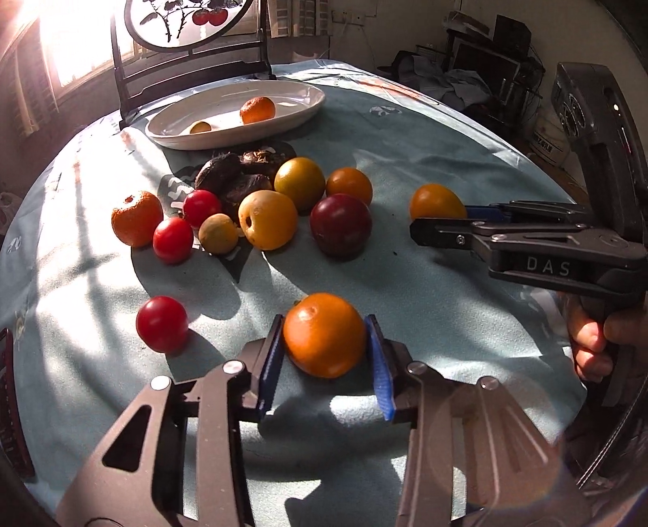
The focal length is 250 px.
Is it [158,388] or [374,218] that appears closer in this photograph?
[158,388]

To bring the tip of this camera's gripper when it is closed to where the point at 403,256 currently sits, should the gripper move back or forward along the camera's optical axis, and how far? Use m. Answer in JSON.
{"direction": "forward", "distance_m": 0.033}

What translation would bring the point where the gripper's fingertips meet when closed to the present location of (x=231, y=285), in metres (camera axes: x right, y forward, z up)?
(-0.055, 0.012, 0.018)

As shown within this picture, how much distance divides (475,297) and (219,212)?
0.185 m

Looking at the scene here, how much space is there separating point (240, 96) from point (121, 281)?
37.0cm

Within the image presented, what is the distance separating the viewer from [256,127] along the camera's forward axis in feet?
0.705

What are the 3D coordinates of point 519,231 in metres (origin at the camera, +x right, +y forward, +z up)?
(0.086, 0.084, 0.011)

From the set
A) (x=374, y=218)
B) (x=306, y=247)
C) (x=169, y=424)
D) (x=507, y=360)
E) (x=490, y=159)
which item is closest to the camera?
(x=169, y=424)

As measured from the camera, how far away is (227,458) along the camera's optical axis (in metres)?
0.040

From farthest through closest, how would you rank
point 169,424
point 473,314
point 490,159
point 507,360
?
point 490,159 → point 473,314 → point 507,360 → point 169,424

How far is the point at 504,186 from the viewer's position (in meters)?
0.222

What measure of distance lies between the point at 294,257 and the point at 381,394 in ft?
0.335

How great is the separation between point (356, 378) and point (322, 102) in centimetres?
29.6

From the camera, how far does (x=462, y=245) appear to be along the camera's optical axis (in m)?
0.125

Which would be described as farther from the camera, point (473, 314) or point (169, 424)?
point (473, 314)

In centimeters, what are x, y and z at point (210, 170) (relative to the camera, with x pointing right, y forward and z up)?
(-8.7, 17.0, 6.7)

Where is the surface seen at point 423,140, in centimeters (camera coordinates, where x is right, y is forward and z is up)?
(12.5, 27.0, 14.7)

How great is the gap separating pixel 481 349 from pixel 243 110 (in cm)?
32.0

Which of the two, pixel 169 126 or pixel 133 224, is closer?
pixel 133 224

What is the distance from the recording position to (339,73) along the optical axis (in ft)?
1.615

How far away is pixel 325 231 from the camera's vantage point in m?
0.143

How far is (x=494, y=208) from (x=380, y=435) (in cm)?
15.9

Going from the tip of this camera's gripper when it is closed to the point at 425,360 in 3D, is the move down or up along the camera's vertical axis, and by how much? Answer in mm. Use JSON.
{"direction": "down", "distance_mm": 20}

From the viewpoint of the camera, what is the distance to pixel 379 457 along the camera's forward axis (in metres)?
0.082

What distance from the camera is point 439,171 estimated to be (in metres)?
0.233

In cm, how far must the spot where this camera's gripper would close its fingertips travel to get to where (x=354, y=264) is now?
4.5

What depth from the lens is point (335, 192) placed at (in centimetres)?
17.0
